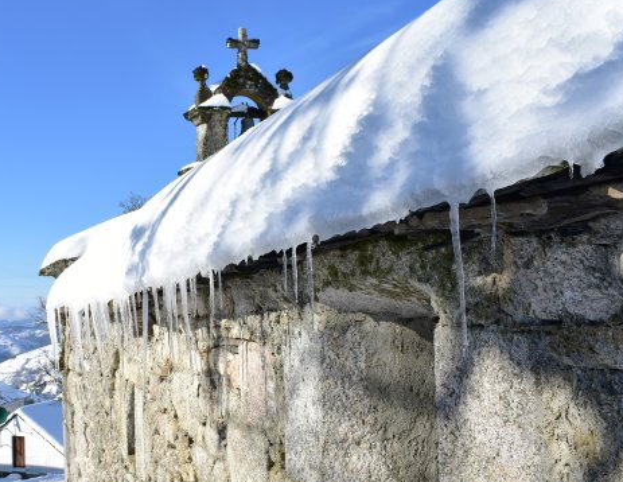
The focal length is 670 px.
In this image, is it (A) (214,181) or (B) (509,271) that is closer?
(B) (509,271)

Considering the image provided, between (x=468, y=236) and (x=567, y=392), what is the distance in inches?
11.9

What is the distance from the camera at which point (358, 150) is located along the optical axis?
45.1 inches

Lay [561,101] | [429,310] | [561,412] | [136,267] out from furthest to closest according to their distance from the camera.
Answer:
[136,267] > [429,310] > [561,412] > [561,101]

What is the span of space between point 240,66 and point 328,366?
764 centimetres

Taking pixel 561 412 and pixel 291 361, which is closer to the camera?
pixel 561 412

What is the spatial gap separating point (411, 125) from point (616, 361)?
0.45 metres

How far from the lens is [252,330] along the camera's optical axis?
2019 mm

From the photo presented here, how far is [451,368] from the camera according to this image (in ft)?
4.09

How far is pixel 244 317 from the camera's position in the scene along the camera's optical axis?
81.7 inches

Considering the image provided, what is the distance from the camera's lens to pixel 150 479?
9.68ft

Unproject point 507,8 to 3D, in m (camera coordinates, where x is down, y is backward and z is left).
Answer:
(-0.36, -1.04, -0.30)

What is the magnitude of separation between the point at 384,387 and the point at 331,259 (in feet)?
1.04

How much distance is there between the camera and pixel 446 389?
1.27 metres

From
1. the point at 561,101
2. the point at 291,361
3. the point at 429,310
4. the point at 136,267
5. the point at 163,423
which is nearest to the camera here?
the point at 561,101

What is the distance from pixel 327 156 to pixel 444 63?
0.28 meters

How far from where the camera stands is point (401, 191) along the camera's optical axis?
1022 mm

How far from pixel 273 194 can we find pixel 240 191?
8.0 inches

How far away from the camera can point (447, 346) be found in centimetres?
126

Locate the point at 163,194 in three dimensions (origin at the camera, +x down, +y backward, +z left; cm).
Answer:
(-21, -299, 66)

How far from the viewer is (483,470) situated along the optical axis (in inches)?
46.5

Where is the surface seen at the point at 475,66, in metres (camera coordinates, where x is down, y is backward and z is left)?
(-0.26, -1.00, -0.24)

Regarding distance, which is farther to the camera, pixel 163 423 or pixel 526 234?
pixel 163 423
